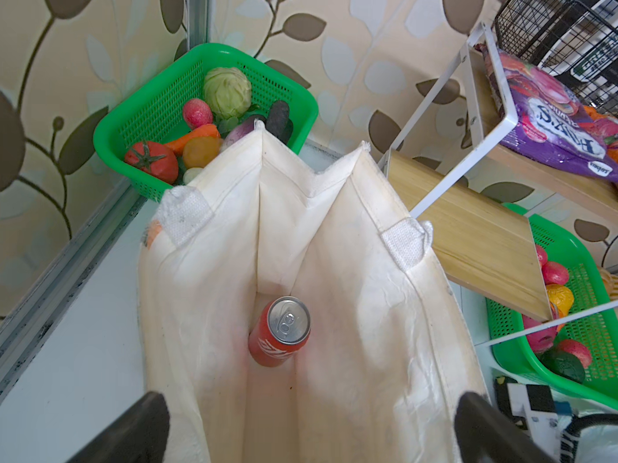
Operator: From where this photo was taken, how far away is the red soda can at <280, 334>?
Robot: 34.0 cm
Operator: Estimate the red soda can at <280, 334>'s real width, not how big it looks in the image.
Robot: 5.9 cm
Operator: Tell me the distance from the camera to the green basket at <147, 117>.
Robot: 48.5 cm
